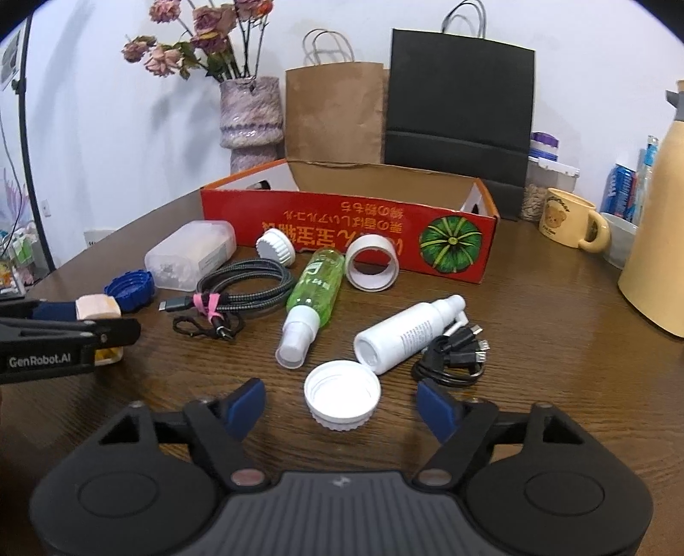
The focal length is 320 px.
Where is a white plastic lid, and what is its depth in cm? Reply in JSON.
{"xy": [340, 391], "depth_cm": 16.4}
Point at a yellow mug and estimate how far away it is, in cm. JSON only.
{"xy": [568, 217], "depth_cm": 39.2}
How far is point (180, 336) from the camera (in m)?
0.221
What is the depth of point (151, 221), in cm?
46.7
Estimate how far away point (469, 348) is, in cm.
19.9
